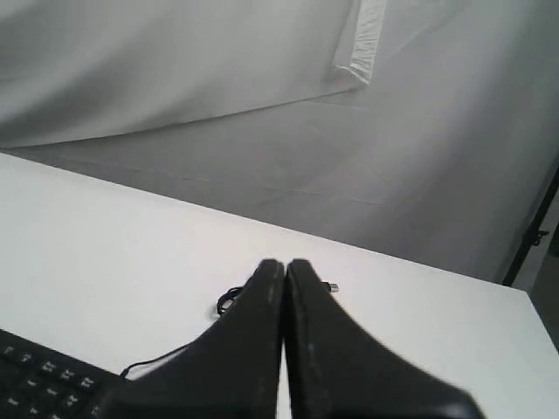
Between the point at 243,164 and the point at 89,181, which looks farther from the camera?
the point at 243,164

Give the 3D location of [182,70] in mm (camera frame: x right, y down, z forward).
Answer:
(-189, -241, 852)

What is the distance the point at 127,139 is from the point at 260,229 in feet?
1.500

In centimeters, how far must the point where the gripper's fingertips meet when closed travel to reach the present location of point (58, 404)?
29.2

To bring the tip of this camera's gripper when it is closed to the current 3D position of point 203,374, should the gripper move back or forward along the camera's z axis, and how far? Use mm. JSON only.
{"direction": "back", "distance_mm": 60}

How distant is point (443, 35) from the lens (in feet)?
2.501

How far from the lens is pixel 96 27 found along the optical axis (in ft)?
2.756

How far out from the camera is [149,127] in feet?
3.005

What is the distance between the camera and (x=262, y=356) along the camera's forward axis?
0.221ft

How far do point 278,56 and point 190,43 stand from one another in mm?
170

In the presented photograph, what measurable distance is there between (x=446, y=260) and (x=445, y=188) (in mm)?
164

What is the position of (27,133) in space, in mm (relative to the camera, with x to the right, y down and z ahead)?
(-560, -133, 969)

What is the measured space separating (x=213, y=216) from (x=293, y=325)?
0.575 metres

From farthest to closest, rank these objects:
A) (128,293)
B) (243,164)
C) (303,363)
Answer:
(243,164) → (128,293) → (303,363)

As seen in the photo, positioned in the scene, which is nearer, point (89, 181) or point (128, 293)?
point (128, 293)

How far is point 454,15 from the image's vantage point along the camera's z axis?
29.41 inches

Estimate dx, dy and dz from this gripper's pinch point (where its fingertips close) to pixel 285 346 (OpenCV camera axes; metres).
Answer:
(0.000, 0.004, -0.014)

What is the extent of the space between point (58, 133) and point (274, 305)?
1.007m

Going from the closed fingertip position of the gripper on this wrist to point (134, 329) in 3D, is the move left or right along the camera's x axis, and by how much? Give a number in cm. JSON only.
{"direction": "left", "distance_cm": 14.3}

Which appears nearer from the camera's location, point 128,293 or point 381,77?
point 128,293

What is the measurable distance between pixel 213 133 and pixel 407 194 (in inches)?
16.54

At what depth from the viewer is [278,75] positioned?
830mm

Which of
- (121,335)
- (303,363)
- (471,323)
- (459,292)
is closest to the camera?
(303,363)

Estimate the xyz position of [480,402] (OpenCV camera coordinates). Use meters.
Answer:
(0.194, 0.203, 0.418)

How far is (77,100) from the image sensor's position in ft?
2.999

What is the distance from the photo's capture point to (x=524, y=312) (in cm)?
56.7

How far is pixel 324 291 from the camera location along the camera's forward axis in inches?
3.76
